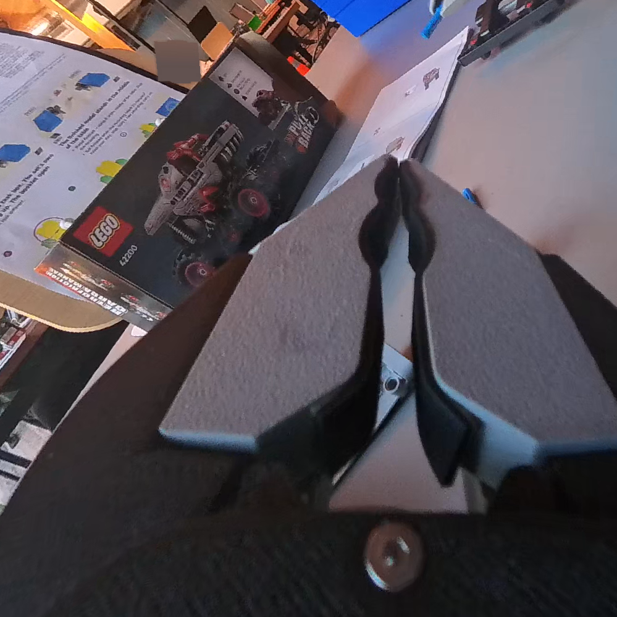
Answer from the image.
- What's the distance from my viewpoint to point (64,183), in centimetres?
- 55.8 centimetres.
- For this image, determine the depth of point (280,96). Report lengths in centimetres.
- 50.2 centimetres.
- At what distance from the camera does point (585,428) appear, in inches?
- 2.5 inches.
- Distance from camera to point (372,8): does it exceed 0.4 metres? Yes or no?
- Yes.
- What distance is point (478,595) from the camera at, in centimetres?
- 5.1 centimetres.
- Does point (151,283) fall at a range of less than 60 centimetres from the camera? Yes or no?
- Yes.
